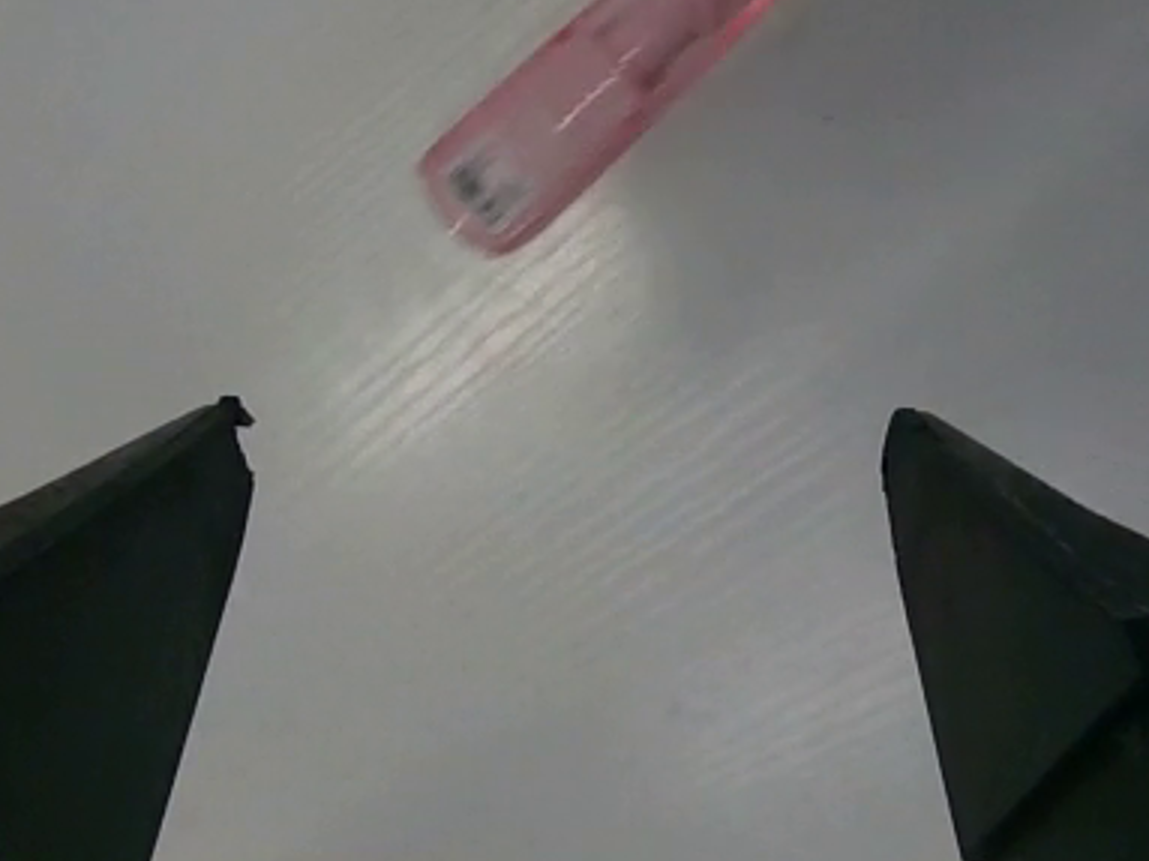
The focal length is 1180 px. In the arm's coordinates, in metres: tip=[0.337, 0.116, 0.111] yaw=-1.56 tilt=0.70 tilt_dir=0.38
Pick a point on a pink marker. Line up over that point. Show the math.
Pink marker: pixel (577, 103)
Spot straight below the gripper: (723, 287)
Offset right in the picture ≈ -0.026 m
Offset up in the picture ≈ 0.037 m
Picture right, in the arm's axes = (cos(yaw), sin(yaw)) = (cos(-1.56), sin(-1.56)) = (0.011, -1.000)
Picture up, in the arm's axes = (-sin(yaw), cos(yaw)) = (1.000, 0.011)
Move = offset right × picture right + offset up × picture up = -0.026 × (0.011, -1.000) + 0.037 × (1.000, 0.011) = (0.037, 0.026) m
Target = tip + move = (0.337, 0.116) + (0.037, 0.026) = (0.374, 0.142) m
Length of the move = √(0.037² + 0.026²) = 0.045 m
Lined up to begin with (within 0.02 m)? 0.045 ≥ 0.02, so no
